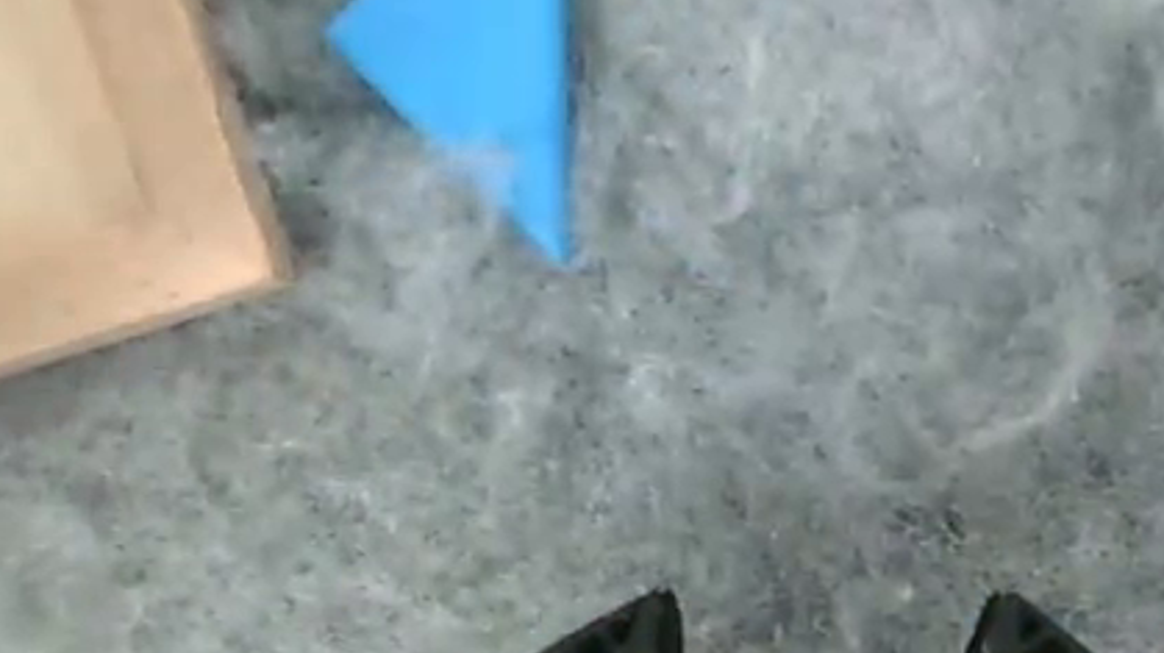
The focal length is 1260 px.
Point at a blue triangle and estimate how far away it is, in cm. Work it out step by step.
Position in the image: (481, 34)
Opposite edges: (329, 37), (568, 37)
Span in the image = 568 - 329 = 239 px
Actual span ≈ 2.5 cm
Distance = focal length · actual span / span in the image = 1260 · 2.5 / 239 = 13.2 cm
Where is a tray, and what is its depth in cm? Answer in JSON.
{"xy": [23, 98], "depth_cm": 13.3}
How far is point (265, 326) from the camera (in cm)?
14.0
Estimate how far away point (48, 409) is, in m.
0.138
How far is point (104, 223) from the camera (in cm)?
13.4
